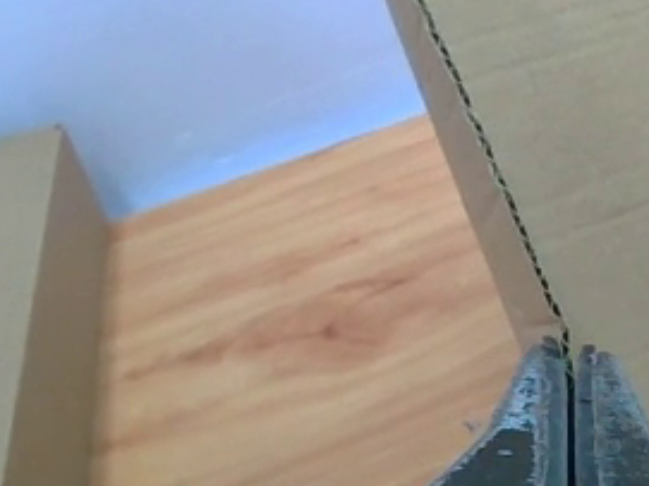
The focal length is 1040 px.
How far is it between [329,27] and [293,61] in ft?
0.088

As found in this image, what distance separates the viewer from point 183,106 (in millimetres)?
586

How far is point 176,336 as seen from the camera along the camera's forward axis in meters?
0.498

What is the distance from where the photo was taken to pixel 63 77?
1.854 feet

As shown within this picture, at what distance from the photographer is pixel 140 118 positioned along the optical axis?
1.918ft

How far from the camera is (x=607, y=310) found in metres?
0.192

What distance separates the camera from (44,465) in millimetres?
398

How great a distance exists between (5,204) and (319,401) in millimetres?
168

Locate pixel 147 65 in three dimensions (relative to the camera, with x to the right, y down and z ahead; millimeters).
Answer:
(-86, -91, 571)

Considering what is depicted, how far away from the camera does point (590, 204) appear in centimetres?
19.6

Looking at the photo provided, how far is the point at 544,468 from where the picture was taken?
0.096 m

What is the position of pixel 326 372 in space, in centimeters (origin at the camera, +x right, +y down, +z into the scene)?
(0.3, 5.5, 45.0)

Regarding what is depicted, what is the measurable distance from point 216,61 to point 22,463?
0.265m

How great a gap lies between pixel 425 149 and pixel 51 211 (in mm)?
192

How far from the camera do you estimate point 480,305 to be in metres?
0.457

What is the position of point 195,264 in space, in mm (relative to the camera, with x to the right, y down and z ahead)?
(-59, 11, 539)
